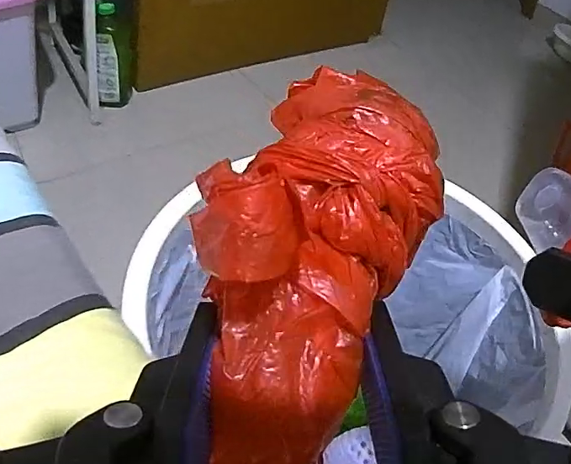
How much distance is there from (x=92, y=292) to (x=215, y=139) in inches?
37.17

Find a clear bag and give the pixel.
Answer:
(477, 302)

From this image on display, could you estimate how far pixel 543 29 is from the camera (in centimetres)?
212.3

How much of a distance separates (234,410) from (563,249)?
4.11 inches

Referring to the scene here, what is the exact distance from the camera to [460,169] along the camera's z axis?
1.187 metres

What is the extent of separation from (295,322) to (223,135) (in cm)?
105.8

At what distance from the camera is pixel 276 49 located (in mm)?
1344

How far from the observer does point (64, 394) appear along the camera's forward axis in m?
0.160

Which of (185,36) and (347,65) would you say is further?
(347,65)

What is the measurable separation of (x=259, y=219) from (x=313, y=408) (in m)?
0.039

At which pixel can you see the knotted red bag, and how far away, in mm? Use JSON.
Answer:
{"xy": [308, 284], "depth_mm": 103}

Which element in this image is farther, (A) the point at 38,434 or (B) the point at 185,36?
(B) the point at 185,36

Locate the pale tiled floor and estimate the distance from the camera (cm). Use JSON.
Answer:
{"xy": [224, 118], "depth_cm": 115.9}

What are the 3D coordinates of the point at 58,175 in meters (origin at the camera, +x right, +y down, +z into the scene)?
(-0.451, -0.105, 0.955)

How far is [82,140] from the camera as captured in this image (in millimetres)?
1029

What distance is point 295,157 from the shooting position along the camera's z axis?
12.1cm

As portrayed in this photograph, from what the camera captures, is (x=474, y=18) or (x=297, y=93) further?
(x=474, y=18)

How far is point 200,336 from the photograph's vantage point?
0.329 ft

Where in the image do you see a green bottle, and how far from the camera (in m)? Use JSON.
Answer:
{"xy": [113, 50], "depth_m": 1.005}

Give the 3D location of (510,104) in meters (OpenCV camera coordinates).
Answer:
(0.705, -0.388, 1.478)

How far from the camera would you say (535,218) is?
16.6 centimetres
